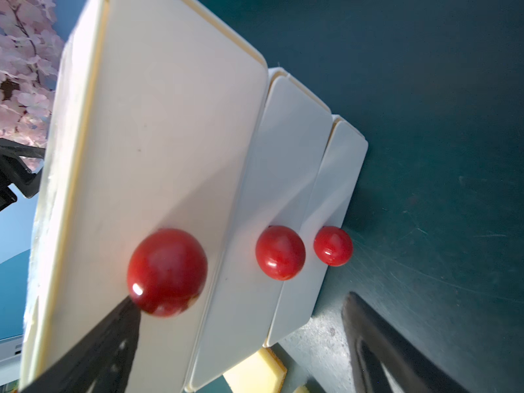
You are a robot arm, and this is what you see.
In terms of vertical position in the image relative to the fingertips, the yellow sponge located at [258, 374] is further down.
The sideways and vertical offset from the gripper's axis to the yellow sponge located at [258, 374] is 2.5 centimeters right and 20.3 centimeters down.
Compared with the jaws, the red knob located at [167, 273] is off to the left.
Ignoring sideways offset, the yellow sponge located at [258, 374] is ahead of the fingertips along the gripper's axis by 7.2 centimeters.
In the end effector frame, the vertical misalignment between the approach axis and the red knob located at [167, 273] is 2.2 centimeters up.
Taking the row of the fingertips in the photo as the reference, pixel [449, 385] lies below it.
